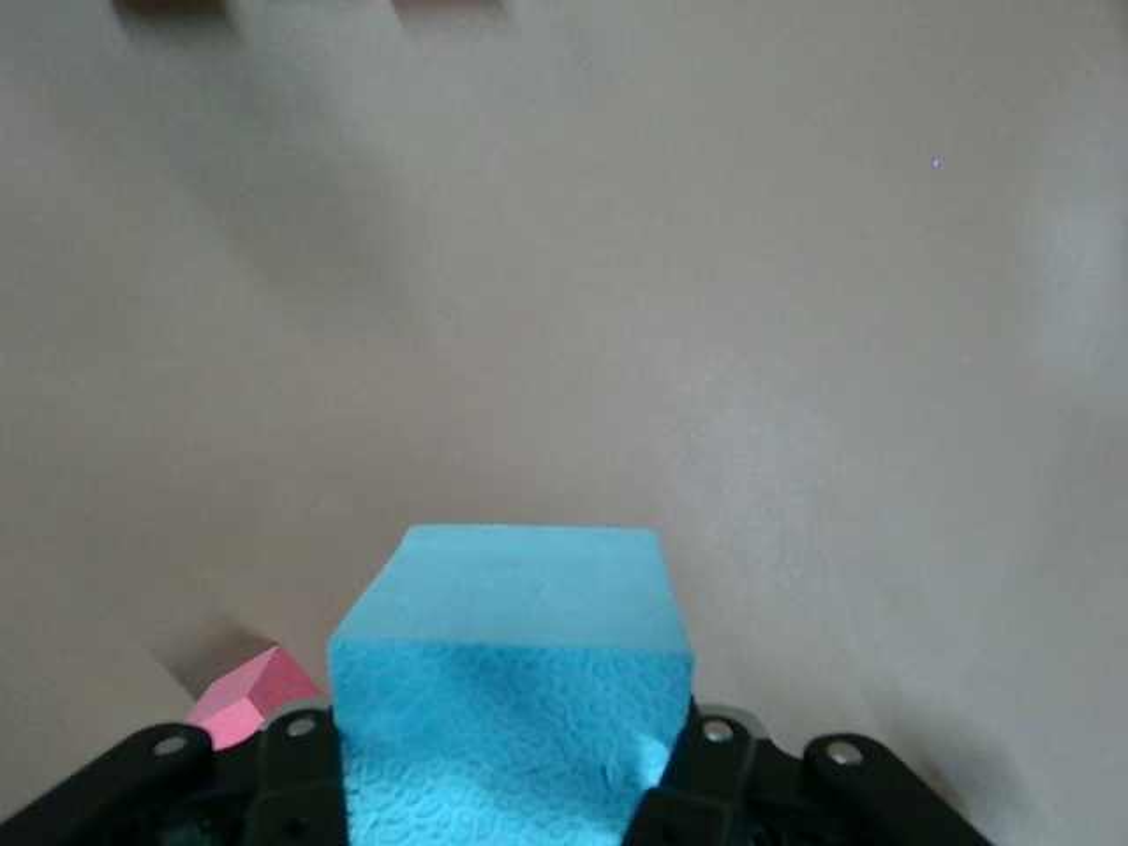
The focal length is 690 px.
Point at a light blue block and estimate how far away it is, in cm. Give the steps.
Pixel: (512, 668)
Opposite edges: (332, 685), (690, 685)
Span in the image = 690 - 332 = 358 px
Real span ≈ 5.6 cm
Depth = focal length * real span / span in the image = 690 * 5.6 / 358 = 10.8 cm
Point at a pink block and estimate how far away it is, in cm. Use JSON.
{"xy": [240, 700], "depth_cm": 41.5}
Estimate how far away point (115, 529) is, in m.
0.442
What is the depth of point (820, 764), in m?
0.105
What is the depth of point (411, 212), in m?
0.405
